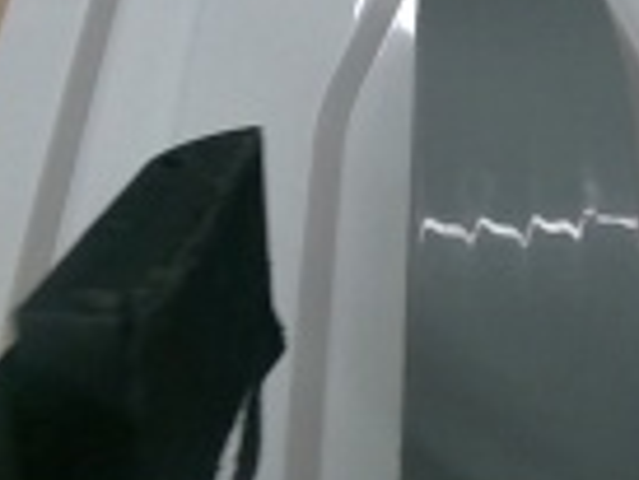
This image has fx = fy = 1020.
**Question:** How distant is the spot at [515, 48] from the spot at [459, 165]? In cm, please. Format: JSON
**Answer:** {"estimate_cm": 1.9}

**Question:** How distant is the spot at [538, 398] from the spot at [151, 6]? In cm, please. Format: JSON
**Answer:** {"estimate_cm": 12.6}

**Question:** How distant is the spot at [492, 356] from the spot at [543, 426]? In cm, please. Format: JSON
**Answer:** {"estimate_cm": 0.9}

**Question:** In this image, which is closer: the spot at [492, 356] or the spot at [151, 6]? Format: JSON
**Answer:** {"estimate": "spot at [492, 356]"}

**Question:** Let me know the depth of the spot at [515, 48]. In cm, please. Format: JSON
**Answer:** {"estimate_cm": 12.1}

